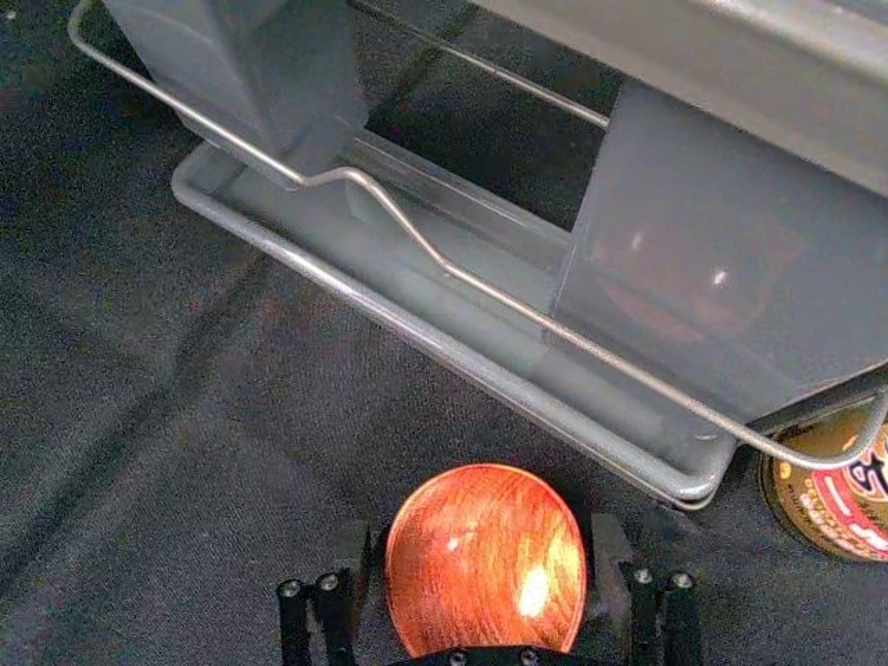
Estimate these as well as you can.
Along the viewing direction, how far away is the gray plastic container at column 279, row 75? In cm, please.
14.7 cm

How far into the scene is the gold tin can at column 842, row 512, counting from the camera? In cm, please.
14.8 cm

